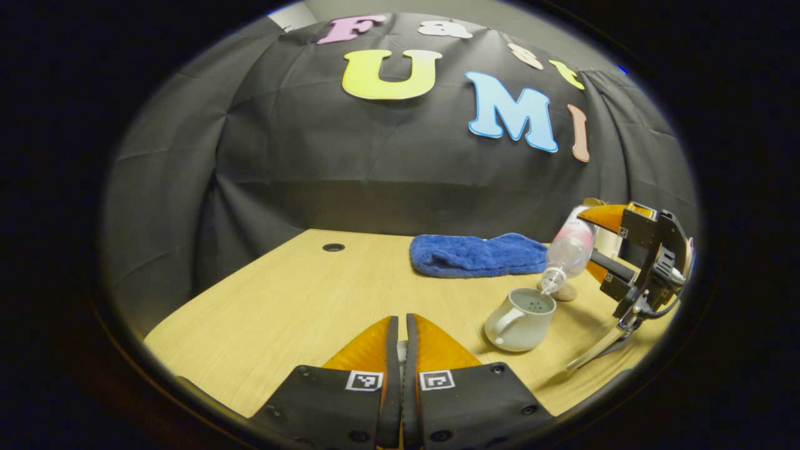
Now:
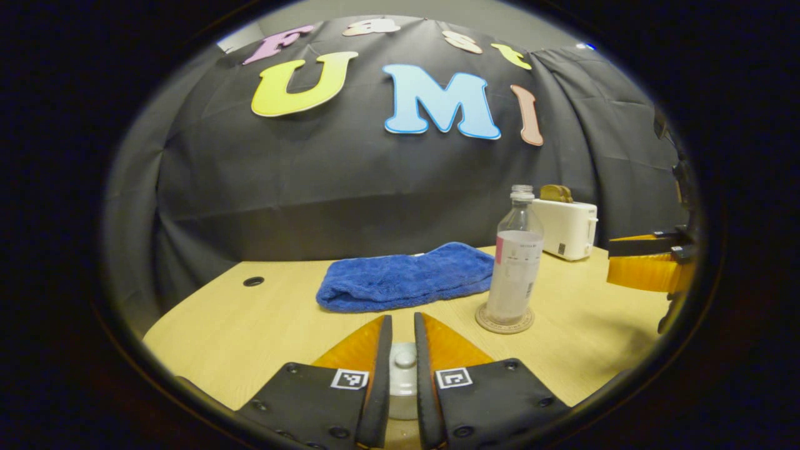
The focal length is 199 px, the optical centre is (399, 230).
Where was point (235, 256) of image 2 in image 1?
[304, 223]
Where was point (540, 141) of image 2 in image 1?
[587, 158]
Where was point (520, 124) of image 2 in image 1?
[573, 141]
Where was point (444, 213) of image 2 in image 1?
[506, 208]
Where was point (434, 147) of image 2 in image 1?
[506, 152]
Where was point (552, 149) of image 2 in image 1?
[595, 165]
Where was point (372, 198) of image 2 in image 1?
[452, 186]
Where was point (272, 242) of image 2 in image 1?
[350, 214]
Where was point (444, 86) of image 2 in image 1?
[515, 99]
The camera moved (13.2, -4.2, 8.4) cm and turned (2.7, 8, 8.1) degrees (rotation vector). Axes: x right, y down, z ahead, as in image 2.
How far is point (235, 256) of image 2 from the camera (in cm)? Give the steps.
In image 1: (304, 223)
Lens distortion: too large to triangulate
Depth by eye ≈ 49.2 cm
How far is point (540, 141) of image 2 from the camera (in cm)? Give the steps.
In image 1: (587, 158)
Lens distortion: too large to triangulate
Depth by eye ≈ 55.9 cm
